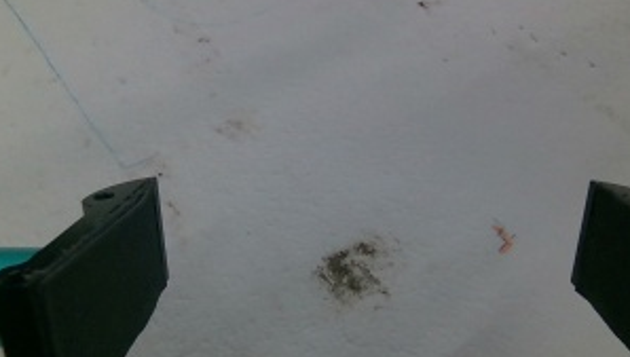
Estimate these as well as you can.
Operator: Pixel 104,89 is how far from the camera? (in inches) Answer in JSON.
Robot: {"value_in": 7.5}
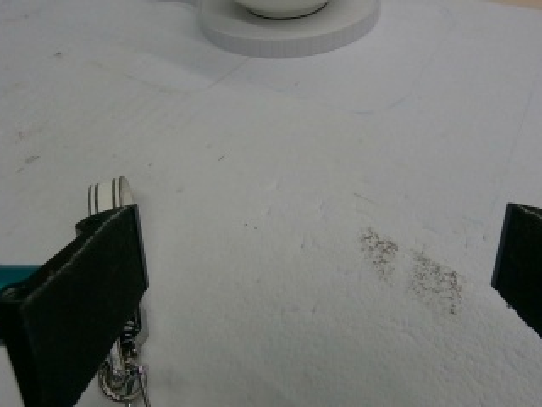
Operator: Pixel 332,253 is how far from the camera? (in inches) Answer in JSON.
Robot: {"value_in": 6.9}
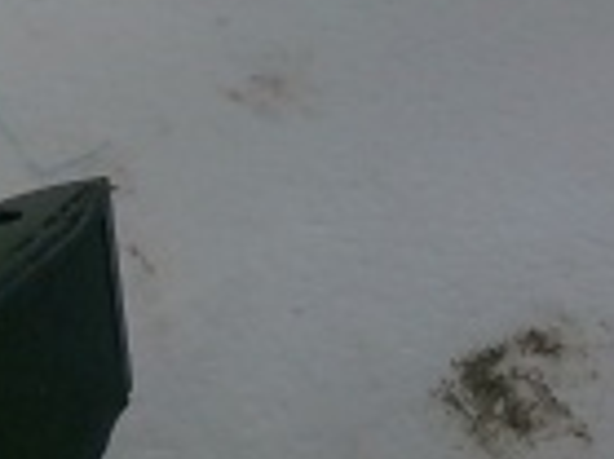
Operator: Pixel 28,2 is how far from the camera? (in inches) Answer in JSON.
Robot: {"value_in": 7.9}
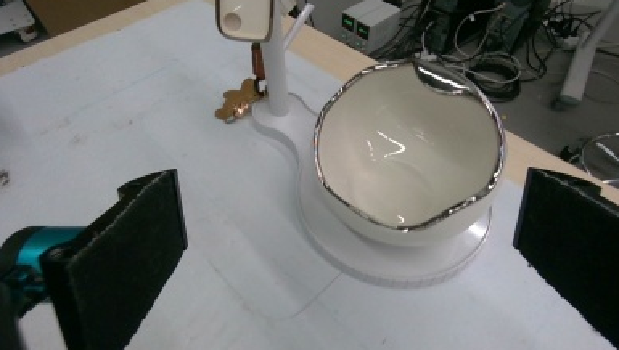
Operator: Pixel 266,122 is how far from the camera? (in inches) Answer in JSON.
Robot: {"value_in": 14.0}
